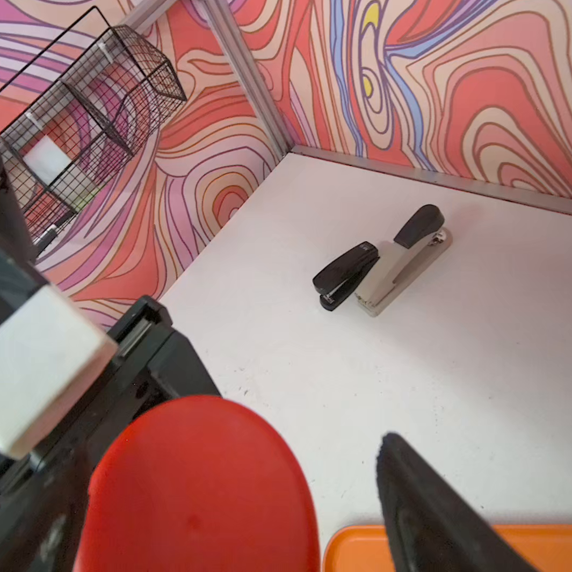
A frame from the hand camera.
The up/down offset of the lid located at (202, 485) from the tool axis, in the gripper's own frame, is 0.7 cm down.
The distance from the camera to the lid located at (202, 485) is 9.6 cm.
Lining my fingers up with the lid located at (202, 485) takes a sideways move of 1.0 cm to the left.
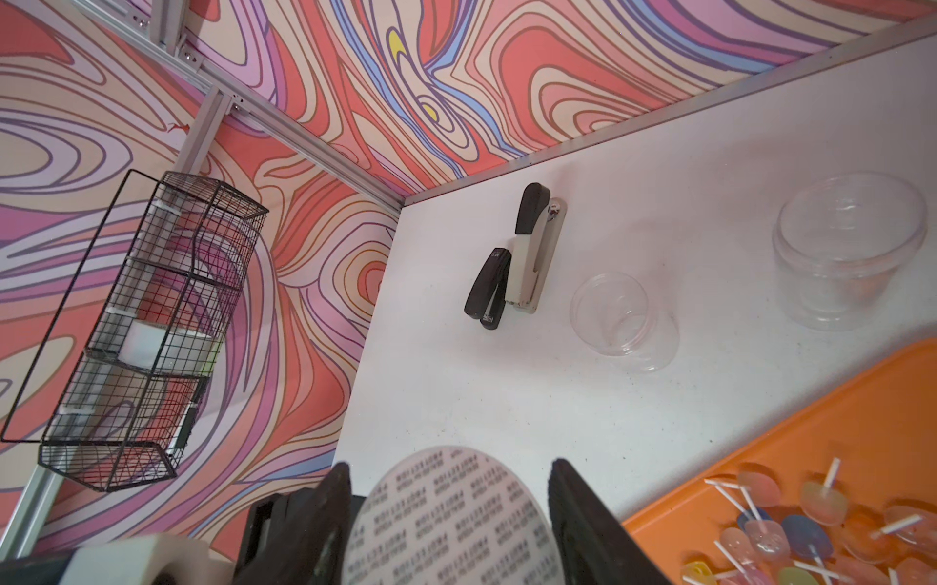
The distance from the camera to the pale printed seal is 7.7 cm.
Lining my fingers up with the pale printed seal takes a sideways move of 0.2 cm to the left.
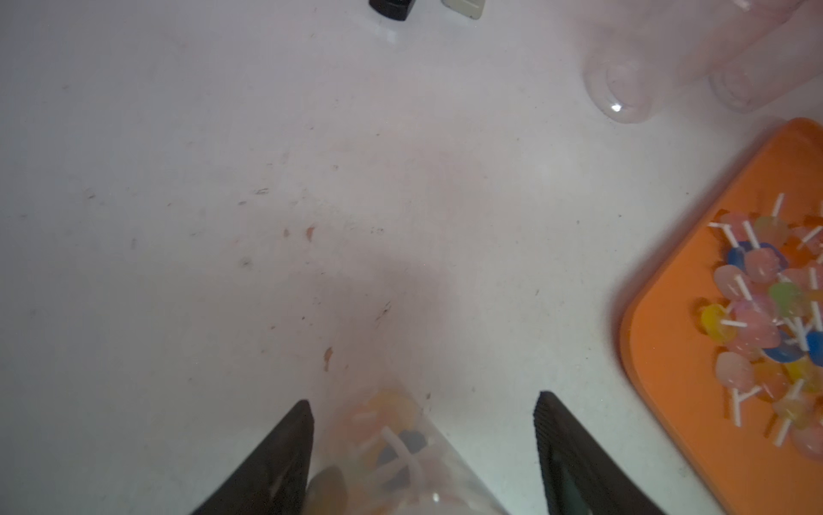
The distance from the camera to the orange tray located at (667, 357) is 18.1 cm.
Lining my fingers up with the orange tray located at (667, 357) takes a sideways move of 16.1 cm to the right.
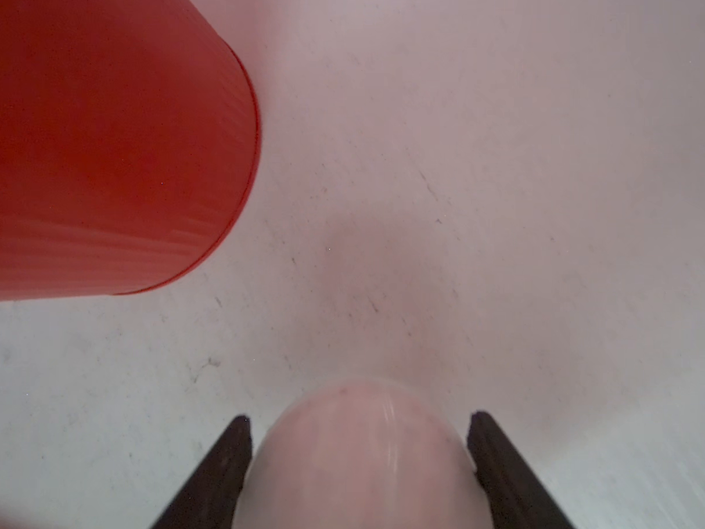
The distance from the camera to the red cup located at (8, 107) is 6.6 cm.
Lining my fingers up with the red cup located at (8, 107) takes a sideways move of 6.1 cm to the left.
